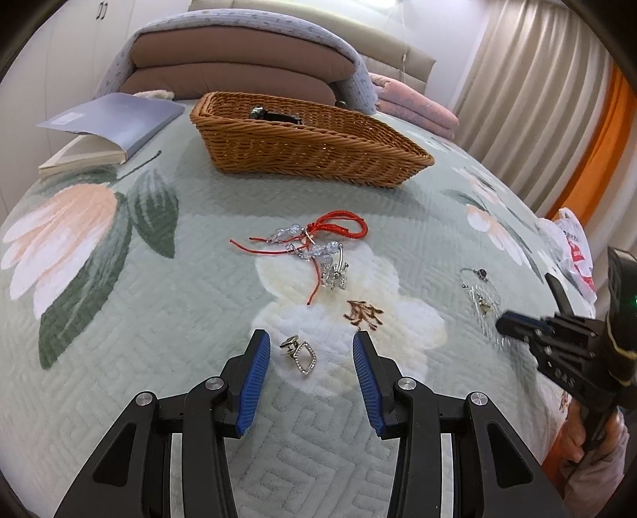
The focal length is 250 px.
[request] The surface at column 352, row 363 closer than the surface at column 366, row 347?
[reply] No
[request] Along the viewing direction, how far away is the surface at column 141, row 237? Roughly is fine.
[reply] About 15 cm from the camera.
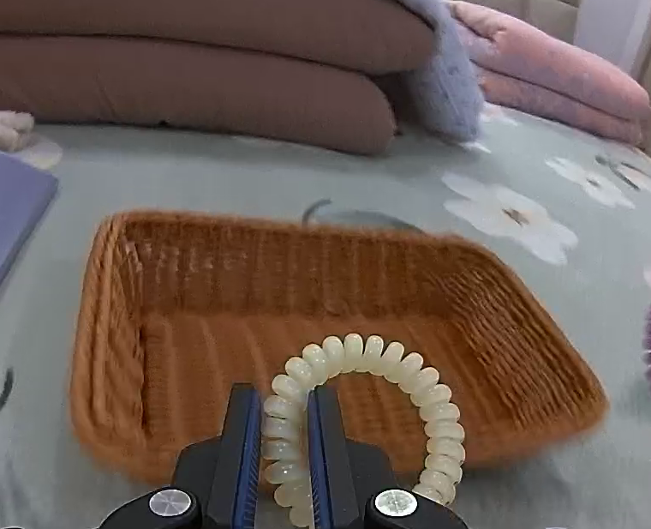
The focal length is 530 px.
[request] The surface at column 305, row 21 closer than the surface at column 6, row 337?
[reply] No
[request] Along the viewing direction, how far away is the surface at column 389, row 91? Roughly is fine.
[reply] About 79 cm from the camera.
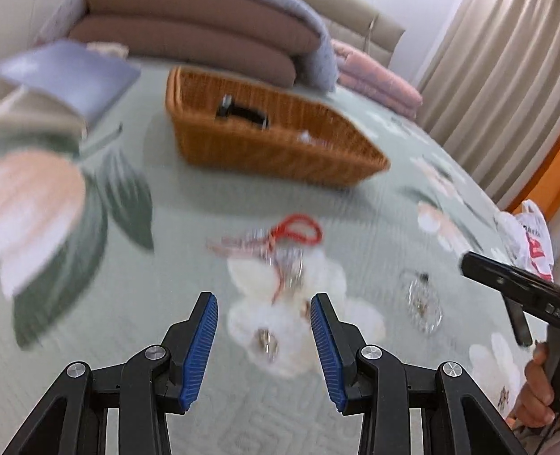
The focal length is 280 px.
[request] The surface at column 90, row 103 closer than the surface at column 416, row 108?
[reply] Yes
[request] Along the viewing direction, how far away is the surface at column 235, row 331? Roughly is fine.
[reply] About 17 cm from the camera.
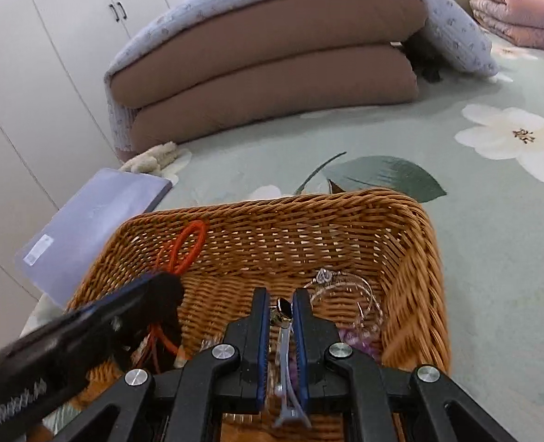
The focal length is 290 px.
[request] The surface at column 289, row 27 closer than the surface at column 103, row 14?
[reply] Yes
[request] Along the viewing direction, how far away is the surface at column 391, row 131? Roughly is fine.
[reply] About 35 cm from the camera.
